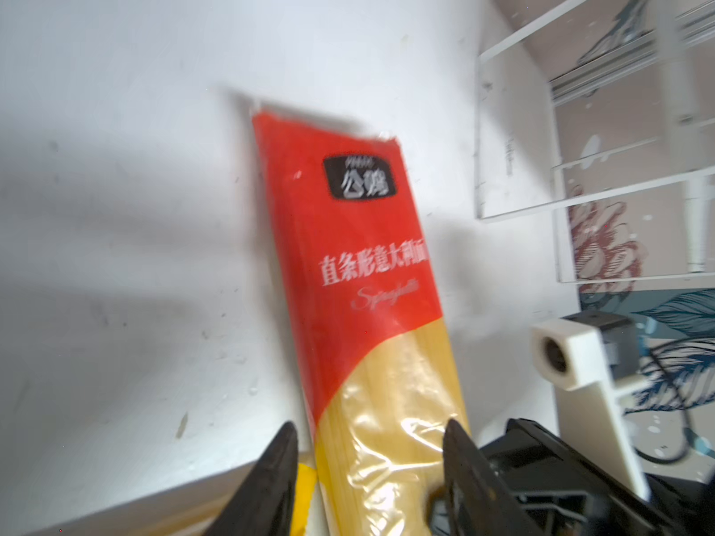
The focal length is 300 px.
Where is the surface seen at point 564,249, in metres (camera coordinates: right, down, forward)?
(0.378, -0.032, 0.534)

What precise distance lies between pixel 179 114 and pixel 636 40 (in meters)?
0.800

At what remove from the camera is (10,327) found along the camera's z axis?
0.092 m

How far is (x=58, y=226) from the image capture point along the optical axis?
100mm

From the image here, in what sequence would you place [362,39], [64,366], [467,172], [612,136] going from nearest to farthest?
[64,366] → [362,39] → [467,172] → [612,136]

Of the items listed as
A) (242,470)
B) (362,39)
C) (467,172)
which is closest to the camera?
(242,470)

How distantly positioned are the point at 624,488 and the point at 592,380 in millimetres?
54

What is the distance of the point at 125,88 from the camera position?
115mm

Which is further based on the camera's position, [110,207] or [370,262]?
[370,262]

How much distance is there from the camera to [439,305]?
0.566 feet

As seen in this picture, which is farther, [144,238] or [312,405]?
[312,405]

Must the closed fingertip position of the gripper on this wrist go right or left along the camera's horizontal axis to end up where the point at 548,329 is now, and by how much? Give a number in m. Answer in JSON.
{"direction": "right", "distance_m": 0.111}

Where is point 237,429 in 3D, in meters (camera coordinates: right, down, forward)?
(-0.051, 0.064, 0.132)

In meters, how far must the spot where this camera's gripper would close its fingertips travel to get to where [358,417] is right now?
0.045

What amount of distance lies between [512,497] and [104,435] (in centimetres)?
12.3

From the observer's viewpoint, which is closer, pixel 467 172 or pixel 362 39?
pixel 362 39

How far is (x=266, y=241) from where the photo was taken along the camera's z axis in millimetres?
148

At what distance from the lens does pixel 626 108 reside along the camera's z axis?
57.1 centimetres

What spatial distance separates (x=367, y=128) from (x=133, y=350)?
17.3cm

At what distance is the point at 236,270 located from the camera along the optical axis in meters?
0.137

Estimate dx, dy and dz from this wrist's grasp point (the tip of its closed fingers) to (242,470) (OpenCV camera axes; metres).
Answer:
(-0.052, 0.031, 0.037)

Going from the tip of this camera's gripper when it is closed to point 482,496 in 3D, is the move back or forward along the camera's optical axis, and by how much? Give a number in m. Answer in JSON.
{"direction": "back", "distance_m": 0.030}

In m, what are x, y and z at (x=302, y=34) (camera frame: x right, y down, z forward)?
(-0.032, -0.128, 0.175)

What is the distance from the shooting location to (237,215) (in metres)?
0.140

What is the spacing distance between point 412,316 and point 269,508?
105mm

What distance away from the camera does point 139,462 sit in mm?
109

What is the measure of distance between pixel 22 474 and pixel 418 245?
166 mm
